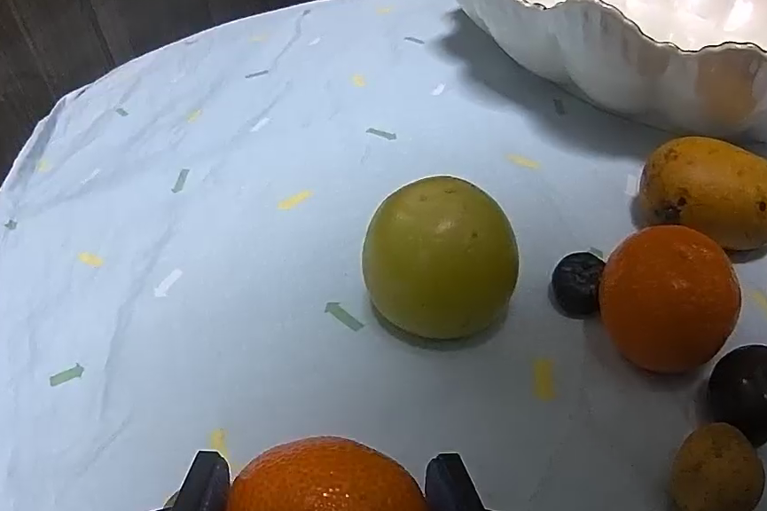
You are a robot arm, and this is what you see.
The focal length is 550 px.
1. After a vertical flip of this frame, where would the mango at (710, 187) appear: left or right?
right
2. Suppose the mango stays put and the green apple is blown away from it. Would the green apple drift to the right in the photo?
no
